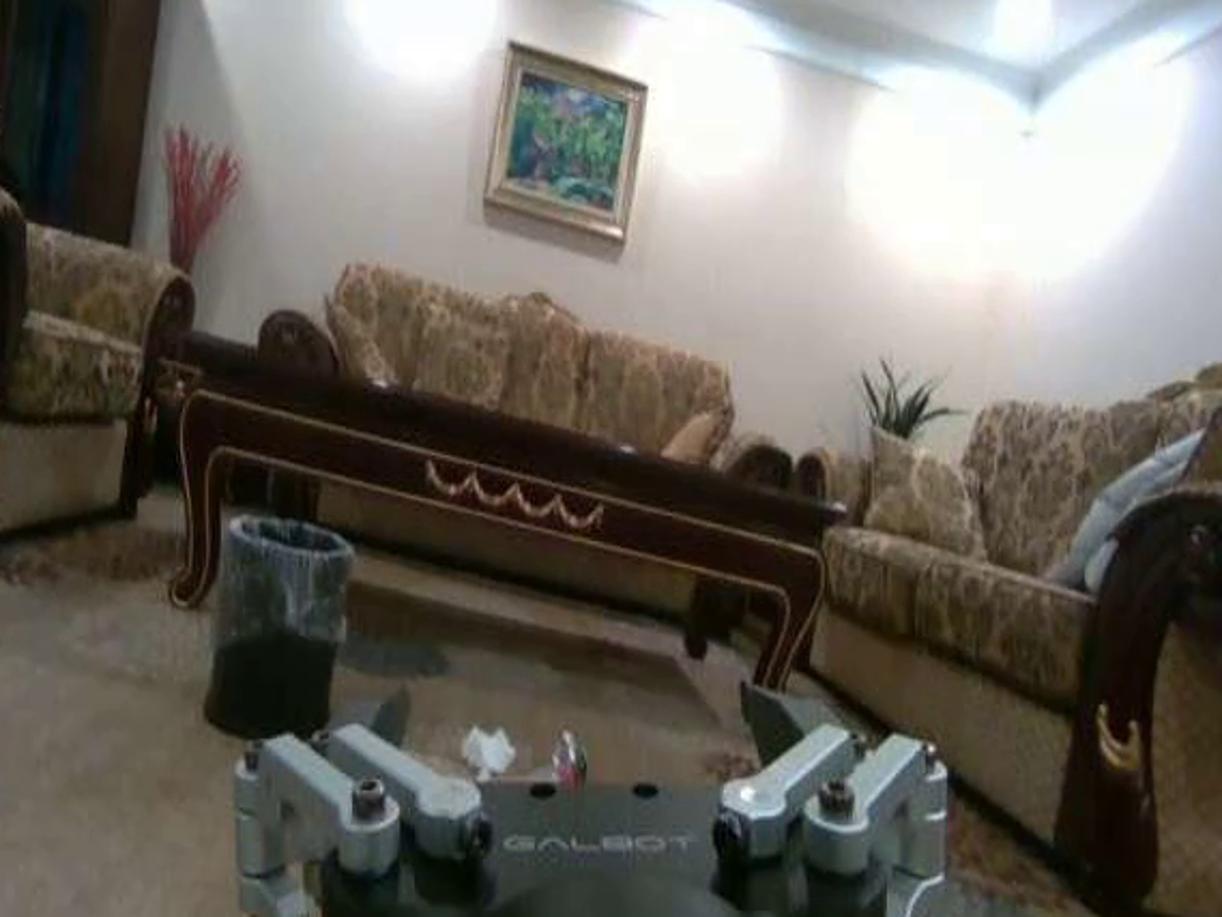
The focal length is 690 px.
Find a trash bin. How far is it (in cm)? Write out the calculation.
Location: (284, 580)
Endpoints: (215, 622), (343, 638)
Size in the image = sqrt((343 - 215)^2 + (638 - 622)^2) = 129 px
Real size: about 21.8 cm
Distance = focal length * real size / size in the image = 690 * 21.8 / 129 = 116.6 cm
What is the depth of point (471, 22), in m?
3.67
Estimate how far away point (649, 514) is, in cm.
175.6
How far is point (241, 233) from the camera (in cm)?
361.7
